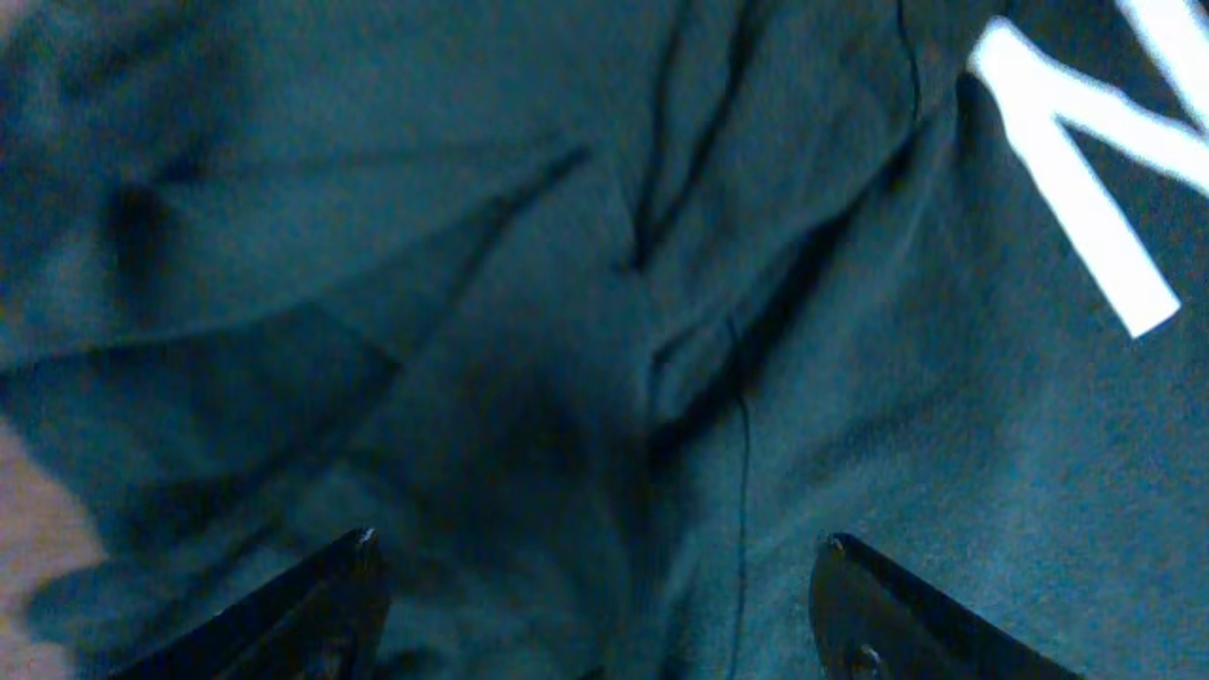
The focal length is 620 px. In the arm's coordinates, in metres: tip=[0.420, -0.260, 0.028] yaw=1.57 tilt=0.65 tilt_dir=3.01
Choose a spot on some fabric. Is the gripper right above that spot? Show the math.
Fabric: at (586, 289)
Where the gripper would land: (583, 538)
Gap right in the image ≈ 0.000 m
Gap up in the image ≈ 0.054 m
Image right, in the arm's axes = (cos(yaw), sin(yaw)) = (cos(1.57), sin(1.57)) = (0.001, 1.000)
Image up, in the arm's axes = (-sin(yaw), cos(yaw)) = (-1.000, 0.001)
Move = gap right · image right + gap up · image up = 0.000 · (0.001, 1.000) + 0.054 · (-1.000, 0.001) = (-0.054, 0.000) m
Goal = tip + move = (0.420, -0.260) + (-0.054, 0.000) = (0.366, -0.260) m
Length of the move = √((-0.054)² + 0.000²) = 0.054 m
Lined up (within 0.02 m)? 0.054 ≥ 0.02, so no
